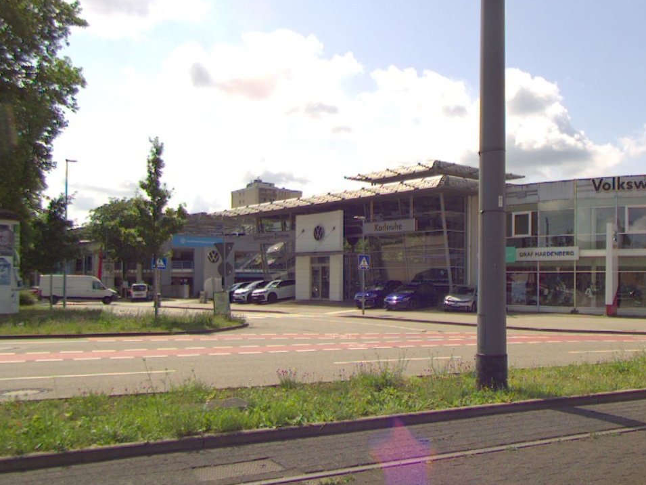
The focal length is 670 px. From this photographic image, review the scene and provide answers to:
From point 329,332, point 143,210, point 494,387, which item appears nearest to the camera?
point 494,387

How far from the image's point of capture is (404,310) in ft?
110

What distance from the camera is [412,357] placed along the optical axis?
1277cm

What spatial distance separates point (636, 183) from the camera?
1389 inches

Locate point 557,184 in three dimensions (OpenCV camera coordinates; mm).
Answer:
(13504, -3163, 37680)

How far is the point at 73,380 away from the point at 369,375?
441 cm

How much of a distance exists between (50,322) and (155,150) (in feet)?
23.3

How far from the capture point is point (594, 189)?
3640 cm

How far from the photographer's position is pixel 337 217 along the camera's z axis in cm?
4658

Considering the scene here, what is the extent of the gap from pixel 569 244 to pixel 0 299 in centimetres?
2853

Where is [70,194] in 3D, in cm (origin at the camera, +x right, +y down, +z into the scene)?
(-1287, -233, 3496)

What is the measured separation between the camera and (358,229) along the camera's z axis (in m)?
47.4

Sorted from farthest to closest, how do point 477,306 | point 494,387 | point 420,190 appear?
point 420,190 → point 477,306 → point 494,387

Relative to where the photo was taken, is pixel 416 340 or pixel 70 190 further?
pixel 70 190

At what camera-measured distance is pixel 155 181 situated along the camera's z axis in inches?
1002

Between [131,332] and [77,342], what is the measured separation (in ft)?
12.1

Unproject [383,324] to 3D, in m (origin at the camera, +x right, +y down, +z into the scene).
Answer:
(2.21, 2.86, 23.85)

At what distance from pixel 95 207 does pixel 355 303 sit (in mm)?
44528

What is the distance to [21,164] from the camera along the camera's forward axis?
36.4m

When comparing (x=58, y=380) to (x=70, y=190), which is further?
(x=70, y=190)

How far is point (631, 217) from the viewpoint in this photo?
39.6m

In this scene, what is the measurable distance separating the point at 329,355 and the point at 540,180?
29.0m
